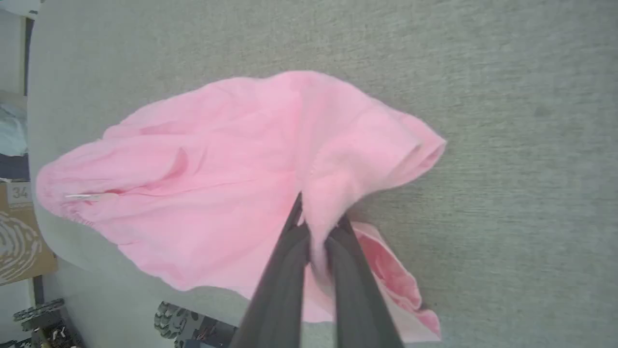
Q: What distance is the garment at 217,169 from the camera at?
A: It's about 6.5 inches away.
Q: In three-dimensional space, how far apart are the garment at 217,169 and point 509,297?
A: Close to 7.2 inches.
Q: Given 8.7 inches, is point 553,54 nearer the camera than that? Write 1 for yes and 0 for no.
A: 1
